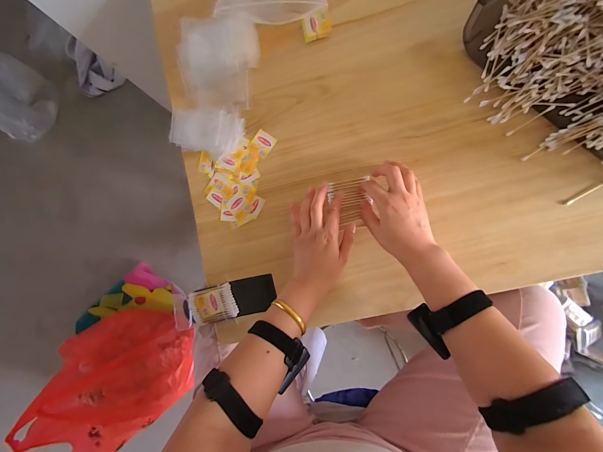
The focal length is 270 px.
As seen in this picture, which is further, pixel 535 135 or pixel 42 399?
pixel 42 399

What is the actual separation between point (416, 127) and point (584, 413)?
398 mm

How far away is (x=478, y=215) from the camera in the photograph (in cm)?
43.7

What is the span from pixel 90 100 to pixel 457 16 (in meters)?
1.37

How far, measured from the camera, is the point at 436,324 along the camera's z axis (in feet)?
1.09

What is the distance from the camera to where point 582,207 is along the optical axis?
0.41 metres

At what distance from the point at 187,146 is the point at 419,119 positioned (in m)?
0.41

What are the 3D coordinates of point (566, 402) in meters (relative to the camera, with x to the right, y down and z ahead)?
(0.227, 0.151, 0.235)

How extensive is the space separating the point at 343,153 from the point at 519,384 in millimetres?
375

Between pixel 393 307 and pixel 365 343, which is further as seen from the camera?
pixel 365 343

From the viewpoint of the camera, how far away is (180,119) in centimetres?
50.7

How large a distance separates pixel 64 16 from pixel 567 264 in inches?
45.50

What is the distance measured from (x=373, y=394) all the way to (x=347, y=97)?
0.54 m

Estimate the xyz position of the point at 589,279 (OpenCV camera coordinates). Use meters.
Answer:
(0.826, 0.154, 0.784)

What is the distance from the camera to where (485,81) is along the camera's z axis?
0.43m

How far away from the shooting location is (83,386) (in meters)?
0.81

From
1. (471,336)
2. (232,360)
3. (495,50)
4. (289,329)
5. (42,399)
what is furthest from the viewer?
(42,399)

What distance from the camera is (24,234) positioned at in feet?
3.99

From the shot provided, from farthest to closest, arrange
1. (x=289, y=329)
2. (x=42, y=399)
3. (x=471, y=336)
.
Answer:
(x=42, y=399)
(x=289, y=329)
(x=471, y=336)

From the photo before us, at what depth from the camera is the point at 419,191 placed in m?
0.41

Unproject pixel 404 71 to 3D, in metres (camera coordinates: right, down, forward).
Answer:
(0.174, -0.262, 0.462)

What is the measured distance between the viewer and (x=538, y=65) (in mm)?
403

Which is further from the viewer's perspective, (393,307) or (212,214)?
(212,214)
